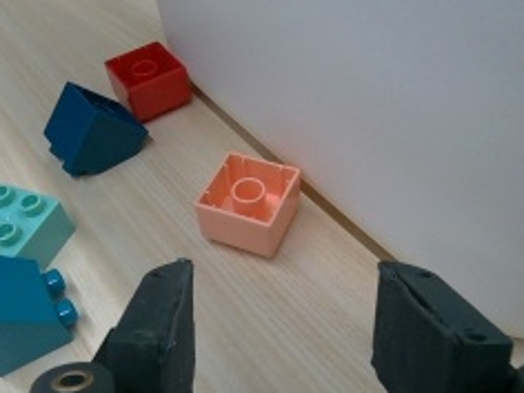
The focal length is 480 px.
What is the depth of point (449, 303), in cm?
7.8
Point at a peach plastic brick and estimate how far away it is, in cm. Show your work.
Pixel: (249, 200)
Edges: (208, 189), (291, 215)
Size in pixels = √((291 - 208)² + (215 - 189)²) = 87 px
Real size ≈ 3.4 cm
Distance = focal length × real size / size in pixels = 480 × 3.4 / 87 = 18.8 cm
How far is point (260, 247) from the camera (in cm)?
18.8
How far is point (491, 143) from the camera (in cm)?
11.3
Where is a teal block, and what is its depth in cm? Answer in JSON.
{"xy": [21, 227], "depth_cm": 19.1}
